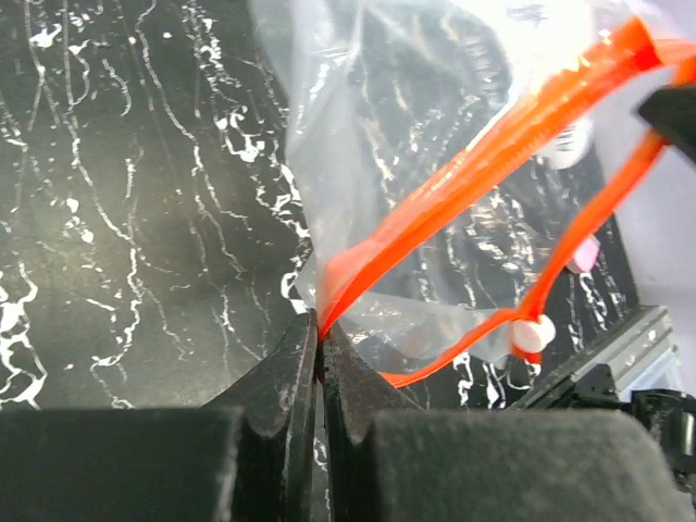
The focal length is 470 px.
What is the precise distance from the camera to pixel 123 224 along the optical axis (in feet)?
1.008

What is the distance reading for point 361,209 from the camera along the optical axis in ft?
1.391

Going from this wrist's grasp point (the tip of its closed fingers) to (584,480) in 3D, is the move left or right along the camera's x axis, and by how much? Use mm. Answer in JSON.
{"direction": "right", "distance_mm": 25}

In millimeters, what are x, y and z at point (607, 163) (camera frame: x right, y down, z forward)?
(372, -140, 690)

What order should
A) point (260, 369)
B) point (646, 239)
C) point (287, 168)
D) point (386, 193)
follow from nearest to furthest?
point (260, 369)
point (287, 168)
point (386, 193)
point (646, 239)

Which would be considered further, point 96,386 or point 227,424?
point 96,386

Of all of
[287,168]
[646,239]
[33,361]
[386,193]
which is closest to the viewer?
[33,361]

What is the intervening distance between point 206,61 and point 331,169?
132 millimetres

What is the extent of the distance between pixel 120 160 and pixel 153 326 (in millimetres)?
115

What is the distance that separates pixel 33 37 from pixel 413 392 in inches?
15.70

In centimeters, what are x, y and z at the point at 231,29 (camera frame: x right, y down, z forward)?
(-9.4, -18.5, 37.2)

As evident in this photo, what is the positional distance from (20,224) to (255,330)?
0.550 ft

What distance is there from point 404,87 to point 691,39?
0.408 metres

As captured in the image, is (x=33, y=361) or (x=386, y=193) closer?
(x=33, y=361)

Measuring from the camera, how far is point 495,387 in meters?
0.496

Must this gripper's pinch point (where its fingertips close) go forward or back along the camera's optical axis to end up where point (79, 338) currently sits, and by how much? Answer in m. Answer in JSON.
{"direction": "forward", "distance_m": 0.135}

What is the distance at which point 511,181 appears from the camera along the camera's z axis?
0.561 metres

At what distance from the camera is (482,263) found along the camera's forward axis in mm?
514

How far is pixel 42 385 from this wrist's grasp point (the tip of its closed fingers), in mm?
218

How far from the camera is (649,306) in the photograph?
2.375 ft

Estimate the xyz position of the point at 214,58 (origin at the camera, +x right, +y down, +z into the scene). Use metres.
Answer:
(-0.104, -0.158, 0.361)

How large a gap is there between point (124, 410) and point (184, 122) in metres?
0.344

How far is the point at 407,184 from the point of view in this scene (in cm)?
45.3

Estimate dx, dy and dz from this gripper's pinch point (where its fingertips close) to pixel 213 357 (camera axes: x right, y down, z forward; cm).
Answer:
(-8.7, 4.9, 18.2)

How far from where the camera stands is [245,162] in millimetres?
364

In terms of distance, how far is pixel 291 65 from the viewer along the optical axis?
0.402 meters

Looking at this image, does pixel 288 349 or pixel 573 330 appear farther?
pixel 573 330
